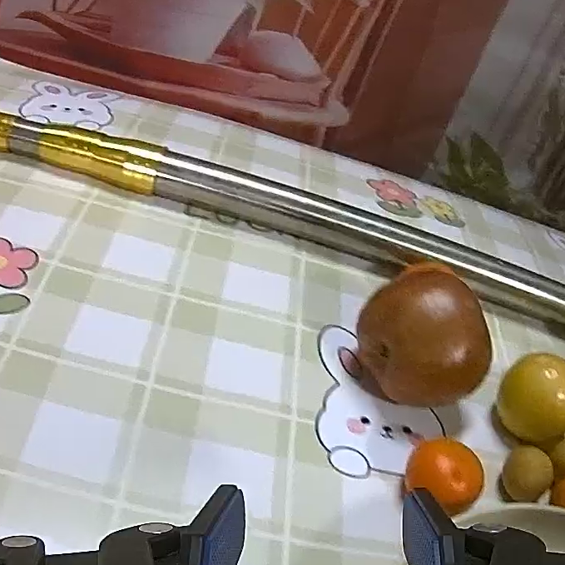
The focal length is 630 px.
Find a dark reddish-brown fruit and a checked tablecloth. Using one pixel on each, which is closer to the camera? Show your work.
Dark reddish-brown fruit: at (426, 336), depth ~ 28.0 cm
Checked tablecloth: at (0, 390), depth ~ 23.7 cm
Depths: 23.7 < 28.0
Closer to the camera: checked tablecloth
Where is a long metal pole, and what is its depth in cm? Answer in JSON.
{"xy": [250, 190], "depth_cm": 36.4}
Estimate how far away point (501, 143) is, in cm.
69.8
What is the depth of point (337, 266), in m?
0.378
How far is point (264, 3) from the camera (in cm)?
56.2
